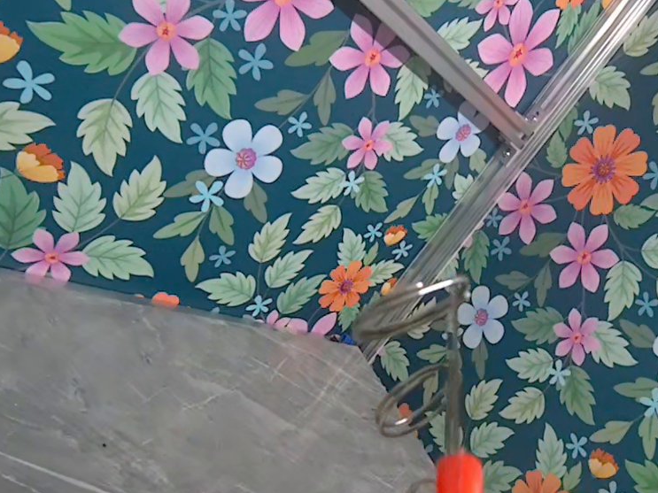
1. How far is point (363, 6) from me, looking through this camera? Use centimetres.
66.0 centimetres or so.
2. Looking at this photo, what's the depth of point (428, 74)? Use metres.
Roughly 0.740 metres.
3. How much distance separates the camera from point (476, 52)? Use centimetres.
Maybe 75.1 centimetres.
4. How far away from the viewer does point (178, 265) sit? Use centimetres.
Its depth is about 74.0 centimetres.
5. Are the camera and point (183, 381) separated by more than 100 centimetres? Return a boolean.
False
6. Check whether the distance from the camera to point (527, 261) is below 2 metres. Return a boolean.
True
